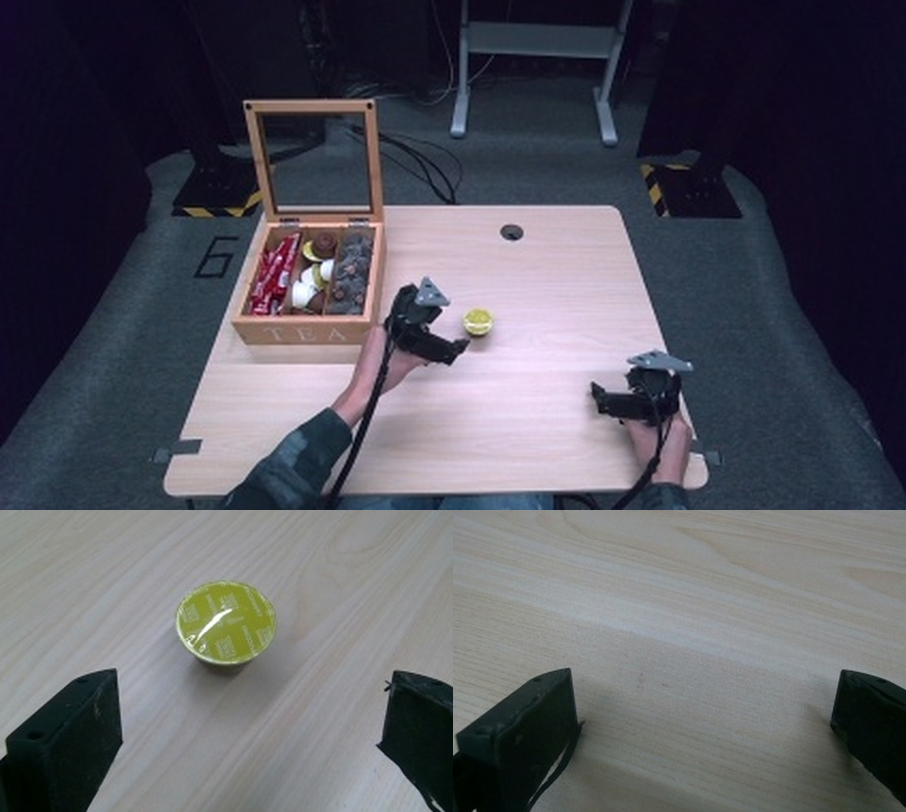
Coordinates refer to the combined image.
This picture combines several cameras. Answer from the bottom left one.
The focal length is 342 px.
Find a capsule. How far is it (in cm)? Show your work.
Location: (226, 623)
Opposite edges: (176, 624), (275, 624)
Size in pixels = 275 - 176 = 99 px
Actual size ≈ 5.2 cm
Distance from the camera = focal length × actual size / size in pixels = 342 × 5.2 / 99 = 18.0 cm
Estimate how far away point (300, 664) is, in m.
0.21
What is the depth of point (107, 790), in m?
0.17
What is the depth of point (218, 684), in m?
0.20
